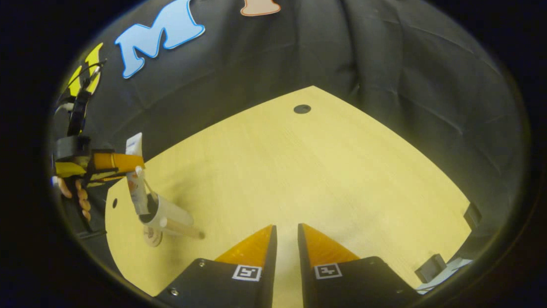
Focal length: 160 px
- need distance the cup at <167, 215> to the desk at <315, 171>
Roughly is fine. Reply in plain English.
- Measured in 3D, the distance from the cup at <167, 215> to the desk at <315, 171> is 310 mm.
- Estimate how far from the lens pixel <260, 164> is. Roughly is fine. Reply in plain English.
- Measured from the camera, pixel <260, 164> is 365 mm away.
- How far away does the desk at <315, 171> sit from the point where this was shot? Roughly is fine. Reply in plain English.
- In this image, the depth of the desk at <315, 171> is roughly 313 mm.
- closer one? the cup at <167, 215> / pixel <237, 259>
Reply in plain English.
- The nearer to the camera, of the cup at <167, 215> and pixel <237, 259>, is pixel <237, 259>.
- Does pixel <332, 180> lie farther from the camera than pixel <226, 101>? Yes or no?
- No
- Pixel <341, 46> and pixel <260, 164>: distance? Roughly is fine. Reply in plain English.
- The actual distance between pixel <341, 46> and pixel <260, 164> is close to 667 mm.
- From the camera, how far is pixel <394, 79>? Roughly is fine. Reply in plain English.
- In camera coordinates, pixel <394, 79> has a depth of 387 mm.
